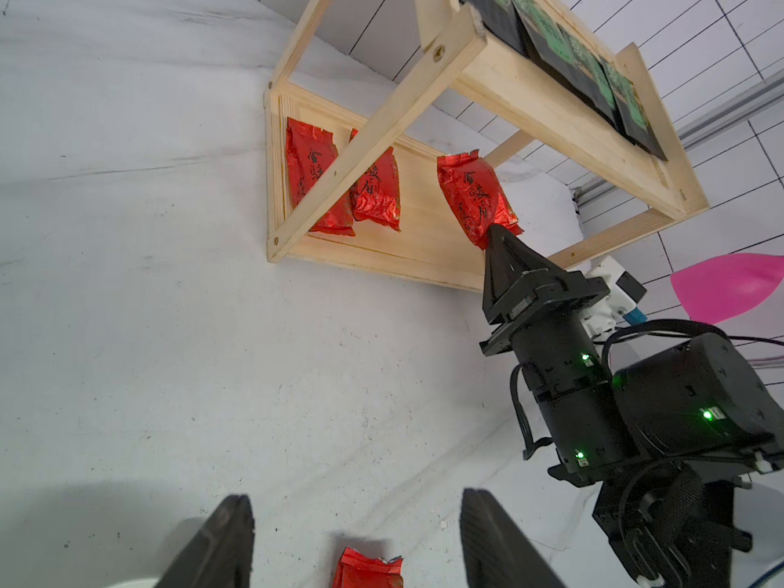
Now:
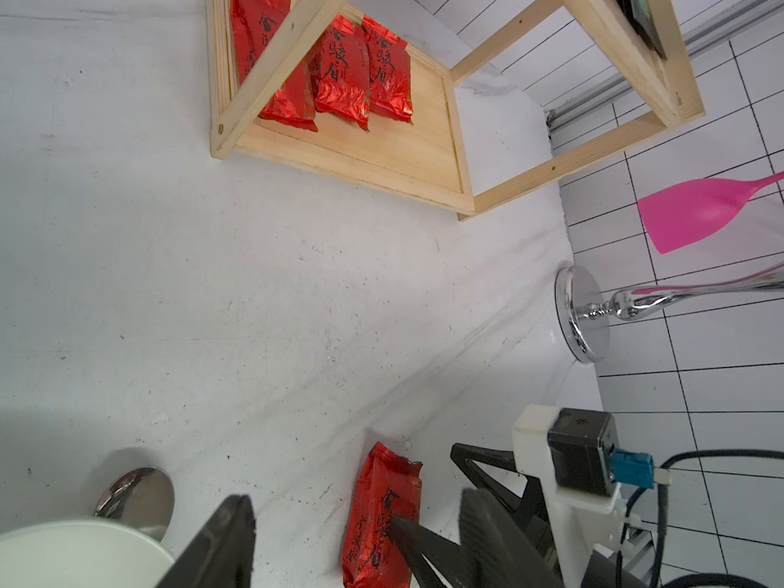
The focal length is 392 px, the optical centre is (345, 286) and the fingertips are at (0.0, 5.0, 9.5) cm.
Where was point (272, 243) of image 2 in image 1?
[316, 332]
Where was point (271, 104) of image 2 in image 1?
[317, 220]
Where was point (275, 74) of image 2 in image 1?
[323, 203]
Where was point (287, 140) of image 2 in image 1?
[329, 244]
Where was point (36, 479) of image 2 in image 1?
[123, 542]
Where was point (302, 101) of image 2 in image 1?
[343, 212]
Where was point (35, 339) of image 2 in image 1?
[129, 421]
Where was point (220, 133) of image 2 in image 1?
[275, 244]
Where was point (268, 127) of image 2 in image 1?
[314, 236]
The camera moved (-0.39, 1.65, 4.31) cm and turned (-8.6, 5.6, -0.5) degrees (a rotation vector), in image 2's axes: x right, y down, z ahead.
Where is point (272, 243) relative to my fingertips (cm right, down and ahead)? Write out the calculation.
Match in image 1: (316, 332)
Lens distortion: small, but non-square pixels can throw off triangulation
Estimated depth ~ 29.7 cm
Right of the camera ~ -5.5 cm
Down from the camera ~ -3.0 cm
From the fingertips = (right, down, depth) - fingertips = (-5.5, -3.0, 29.7) - (0.0, 5.0, 9.5) = (-5.5, -8.0, 20.2) cm
Between the fingers? no
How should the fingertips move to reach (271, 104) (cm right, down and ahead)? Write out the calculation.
Match in image 1: (317, 220)
Lens distortion: small, but non-square pixels can throw off triangulation
Estimated depth ~ 27.4 cm
Right of the camera ~ -5.2 cm
Down from the camera ~ -12.0 cm
From the fingertips = (right, down, depth) - fingertips = (-5.2, -12.0, 27.4) - (0.0, 5.0, 9.5) = (-5.2, -17.0, 17.9) cm
Between the fingers? no
